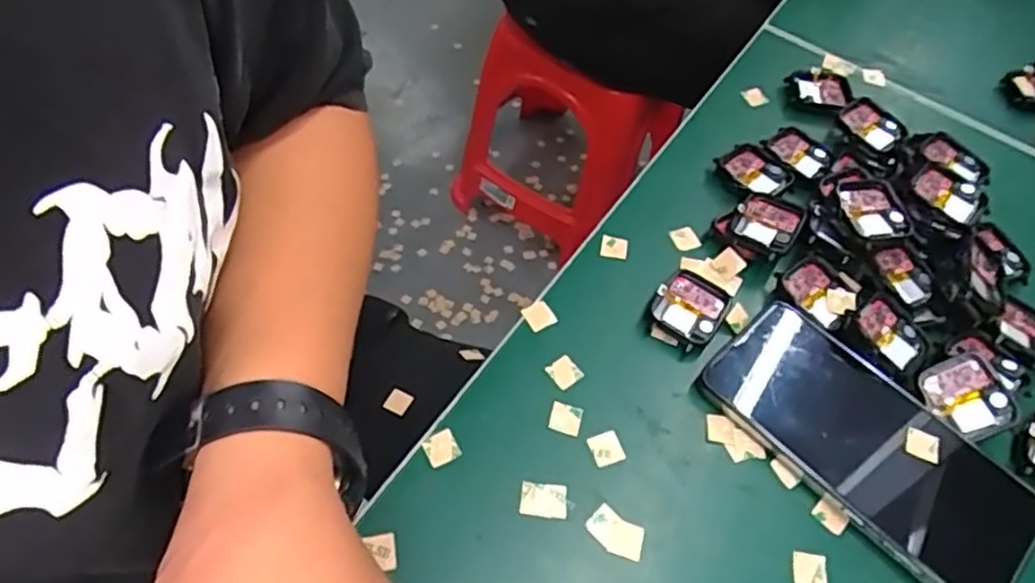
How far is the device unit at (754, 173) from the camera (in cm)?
45.4
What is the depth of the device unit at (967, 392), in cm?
36.6
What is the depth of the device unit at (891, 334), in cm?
38.2
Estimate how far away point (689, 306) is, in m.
0.38
